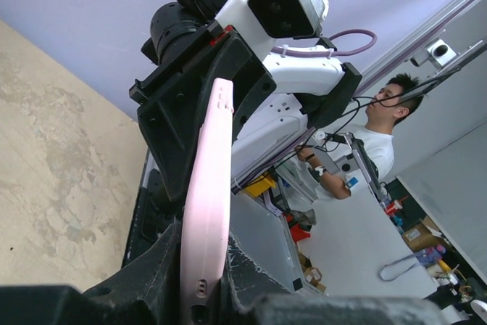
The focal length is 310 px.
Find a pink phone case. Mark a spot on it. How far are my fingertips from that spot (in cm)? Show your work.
Where the fingertips would meet: pixel (200, 229), depth ~ 14.8 cm
Pink phone case: pixel (206, 204), depth ~ 8.6 cm
Forward = object depth - fingertip depth = 8.6 - 14.8 = -6.2 cm
Right of the fingertips ~ 0.5 cm
Down from the fingertips ~ -1.7 cm
Distance = sqrt(forward**2 + right**2 + down**2) = sqrt((-6.2)**2 + 0.5**2 + (-1.7)**2) = 6.4 cm
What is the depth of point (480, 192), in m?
2.535
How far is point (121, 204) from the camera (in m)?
0.561
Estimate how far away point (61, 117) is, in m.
0.585
